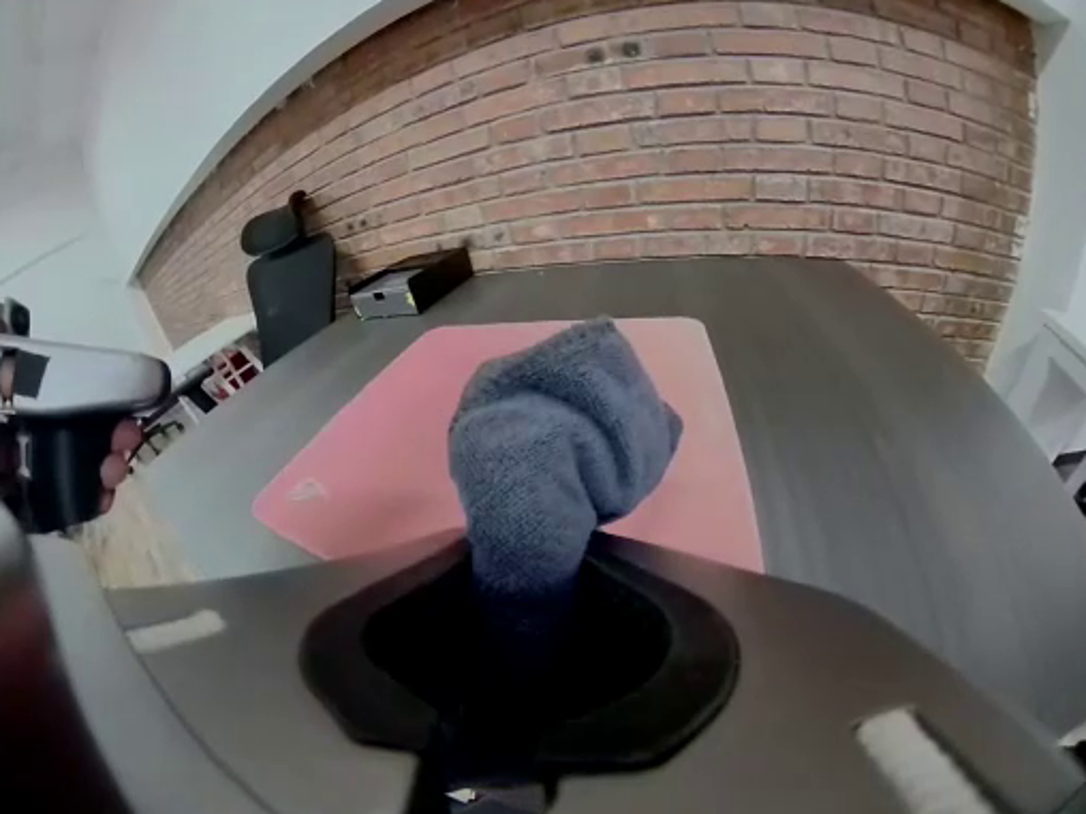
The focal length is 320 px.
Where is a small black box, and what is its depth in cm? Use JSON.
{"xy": [407, 287], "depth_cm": 63.4}
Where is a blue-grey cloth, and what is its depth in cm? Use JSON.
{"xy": [563, 434], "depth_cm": 8.8}
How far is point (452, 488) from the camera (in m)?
0.259
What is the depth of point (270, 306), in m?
0.980
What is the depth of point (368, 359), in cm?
52.0
